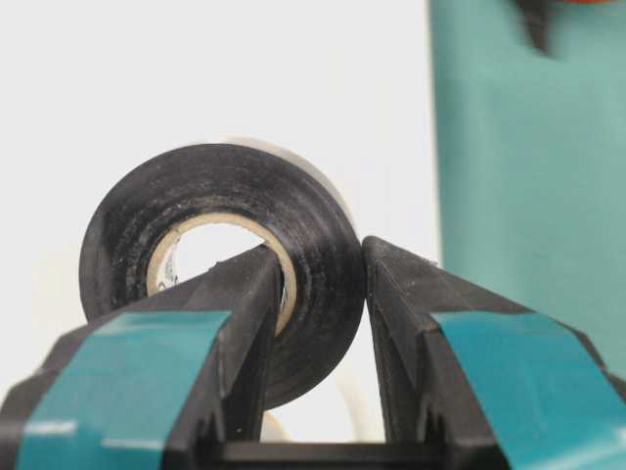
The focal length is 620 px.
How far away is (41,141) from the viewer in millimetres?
252

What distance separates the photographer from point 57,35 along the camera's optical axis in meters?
0.256

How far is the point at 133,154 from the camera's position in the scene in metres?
0.247

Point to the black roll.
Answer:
[318,250]

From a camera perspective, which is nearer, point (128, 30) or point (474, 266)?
point (474, 266)

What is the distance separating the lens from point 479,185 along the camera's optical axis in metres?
0.232

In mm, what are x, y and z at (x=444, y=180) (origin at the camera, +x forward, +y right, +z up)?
(233, 53, 19)

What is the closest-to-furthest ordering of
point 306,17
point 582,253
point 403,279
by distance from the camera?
point 403,279 → point 582,253 → point 306,17

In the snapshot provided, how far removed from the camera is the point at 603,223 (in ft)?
0.740

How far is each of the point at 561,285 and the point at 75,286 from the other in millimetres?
184

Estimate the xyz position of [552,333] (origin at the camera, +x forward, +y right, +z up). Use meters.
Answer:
(0.083, 0.033, -0.014)

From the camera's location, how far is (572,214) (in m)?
0.227

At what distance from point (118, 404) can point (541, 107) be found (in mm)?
205

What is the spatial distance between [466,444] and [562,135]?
18.5 centimetres

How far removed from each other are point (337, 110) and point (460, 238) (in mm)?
67

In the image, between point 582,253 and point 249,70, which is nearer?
point 582,253

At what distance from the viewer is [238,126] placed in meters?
0.244

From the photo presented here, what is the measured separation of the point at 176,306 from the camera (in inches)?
4.18
